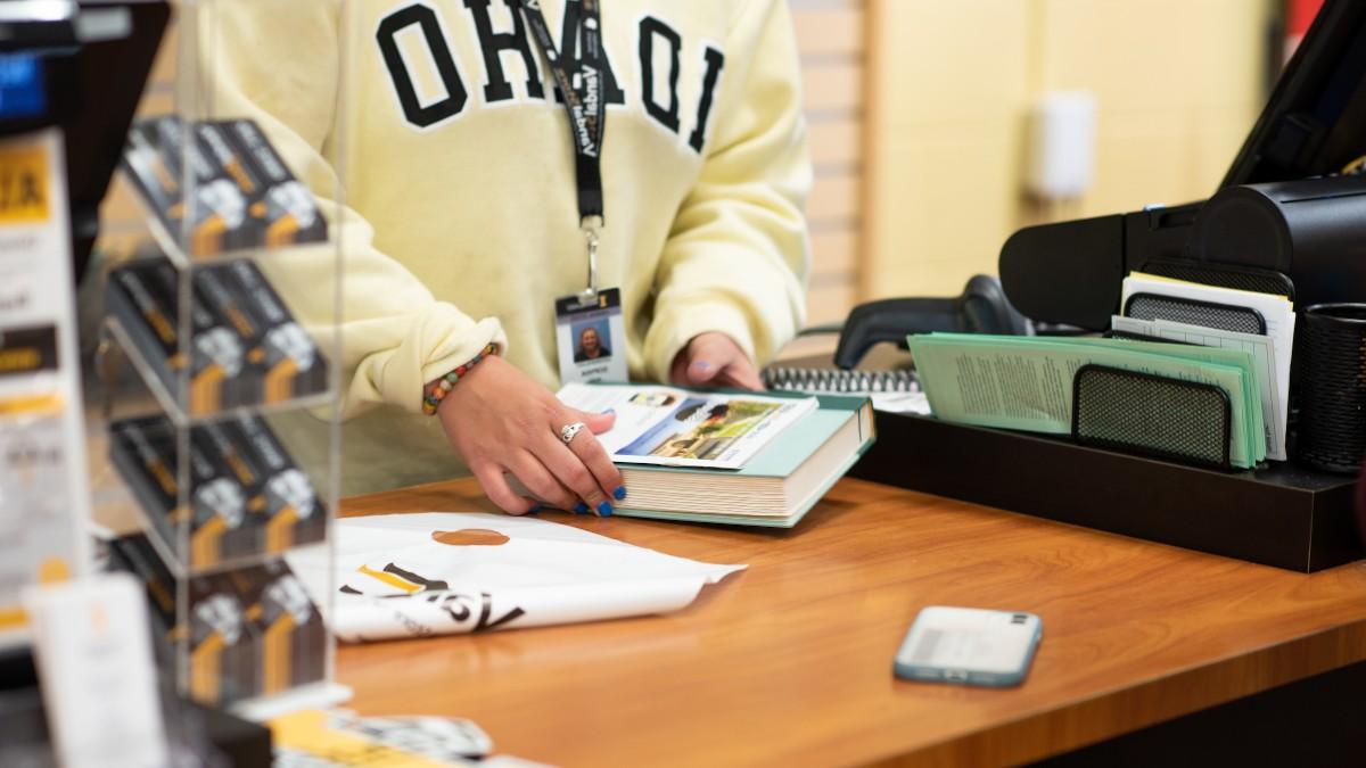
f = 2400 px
Question: Is the surface at column 220, row 586 in excess of 3 ft from the lens?
Options: Yes | No
Answer: Yes

Question: Where along the depth axis is the hardcover book seen at column 712, row 422, counting from the camera?
Options: 12 ft | 2 ft | 4 ft | 7 ft
Answer: 7 ft

Question: Report the point-to-point distance between the spiral notebook seen at column 854, row 385 and the hardcover book seen at column 712, row 422. Use feet. Roughly is fine.
Answer: 1 ft

Question: Next, the distance between the surface at column 1306, row 396 and the barcode scanner seen at column 929, row 319.
Options: 2 ft | 4 ft | 1 ft | 3 ft
Answer: 2 ft

Question: Work out which of the surface at column 1306, row 396 and the barcode scanner seen at column 929, row 319 is closer to the camera.
Options: the barcode scanner seen at column 929, row 319 | the surface at column 1306, row 396
Answer: the surface at column 1306, row 396

Question: Tell me: the spiral notebook seen at column 854, row 385 or the surface at column 1321, row 567, which is nearer the camera?
Options: the spiral notebook seen at column 854, row 385 | the surface at column 1321, row 567
Answer: the surface at column 1321, row 567

Question: Find the depth of the surface at column 897, row 428.
Options: 2 ft | 4 ft | 7 ft
Answer: 7 ft

Question: how far is the surface at column 1321, row 567 from the surface at column 220, row 586 in real life
Options: 2 ft | 3 ft
Answer: 3 ft

